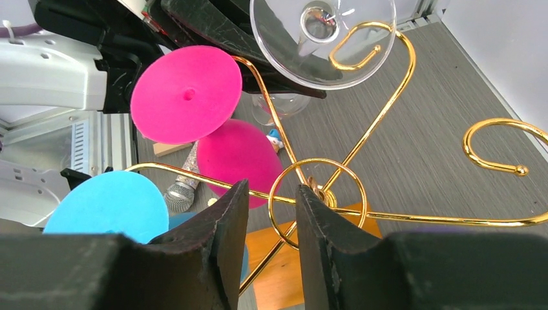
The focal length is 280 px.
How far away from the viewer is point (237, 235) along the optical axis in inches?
4.09

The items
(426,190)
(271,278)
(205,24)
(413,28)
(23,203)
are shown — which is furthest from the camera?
(413,28)

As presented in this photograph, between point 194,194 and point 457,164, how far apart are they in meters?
0.466

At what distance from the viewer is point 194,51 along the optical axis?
187 millimetres

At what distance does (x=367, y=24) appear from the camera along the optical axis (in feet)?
0.453

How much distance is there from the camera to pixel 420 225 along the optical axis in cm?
45.3

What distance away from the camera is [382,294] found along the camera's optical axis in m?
0.037

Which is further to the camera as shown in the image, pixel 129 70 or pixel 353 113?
pixel 353 113

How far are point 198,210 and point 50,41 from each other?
13.15 inches

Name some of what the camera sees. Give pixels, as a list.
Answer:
- hub ring (331, 197)

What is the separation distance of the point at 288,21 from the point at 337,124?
0.423 m

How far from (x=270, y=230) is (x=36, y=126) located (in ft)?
1.928

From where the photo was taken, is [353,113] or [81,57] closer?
[81,57]

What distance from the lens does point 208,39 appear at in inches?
7.35

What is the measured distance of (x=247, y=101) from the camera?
58.9 centimetres

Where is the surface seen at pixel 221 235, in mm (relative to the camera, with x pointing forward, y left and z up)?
(78, 15, -22)

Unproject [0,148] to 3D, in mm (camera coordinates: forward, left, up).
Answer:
(593, 588, 17)

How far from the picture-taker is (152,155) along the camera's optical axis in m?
0.564
